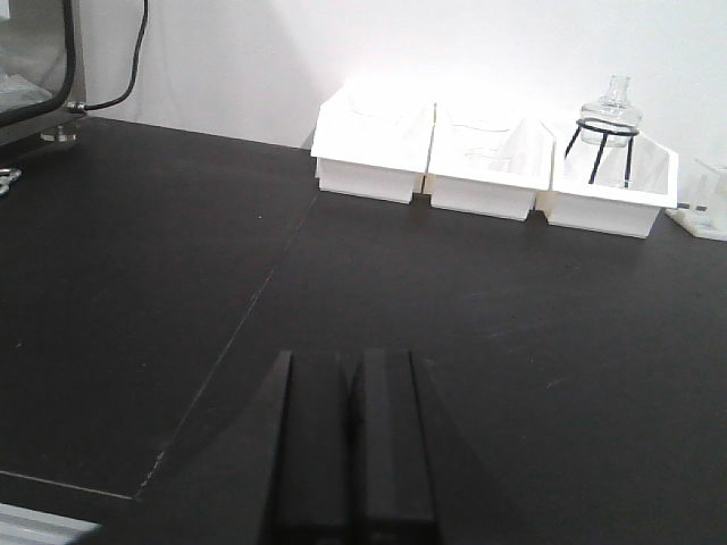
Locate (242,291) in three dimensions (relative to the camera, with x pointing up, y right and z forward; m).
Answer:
(-0.041, -0.096, 0.516)

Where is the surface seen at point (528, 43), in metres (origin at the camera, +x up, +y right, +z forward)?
(0.313, 0.280, 0.873)

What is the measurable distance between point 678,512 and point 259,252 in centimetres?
41.7

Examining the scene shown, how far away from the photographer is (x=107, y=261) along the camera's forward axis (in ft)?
1.769

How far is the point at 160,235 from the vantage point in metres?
0.605

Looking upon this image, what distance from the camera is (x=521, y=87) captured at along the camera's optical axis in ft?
2.961

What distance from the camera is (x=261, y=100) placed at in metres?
0.961

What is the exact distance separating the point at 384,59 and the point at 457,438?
0.887 metres

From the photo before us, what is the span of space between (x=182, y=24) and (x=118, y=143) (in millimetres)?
222

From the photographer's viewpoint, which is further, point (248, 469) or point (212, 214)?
point (212, 214)

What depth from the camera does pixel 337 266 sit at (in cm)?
58.5

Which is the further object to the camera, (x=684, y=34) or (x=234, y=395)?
(x=684, y=34)

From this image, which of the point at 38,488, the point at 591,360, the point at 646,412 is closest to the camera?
the point at 38,488

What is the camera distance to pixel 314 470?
0.082 metres

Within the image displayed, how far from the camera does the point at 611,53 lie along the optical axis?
86.6 centimetres

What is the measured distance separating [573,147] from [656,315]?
1.127 ft

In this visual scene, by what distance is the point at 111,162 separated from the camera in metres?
0.804

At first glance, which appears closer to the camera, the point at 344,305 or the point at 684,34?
the point at 344,305

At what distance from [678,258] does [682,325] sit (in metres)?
0.196

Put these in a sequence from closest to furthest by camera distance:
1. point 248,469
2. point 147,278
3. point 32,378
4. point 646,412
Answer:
point 248,469 < point 32,378 < point 646,412 < point 147,278

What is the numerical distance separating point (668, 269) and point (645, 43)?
0.384 metres

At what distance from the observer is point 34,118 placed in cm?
80.9

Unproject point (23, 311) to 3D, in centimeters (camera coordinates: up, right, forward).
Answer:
(-5.2, -25.8, 45.2)
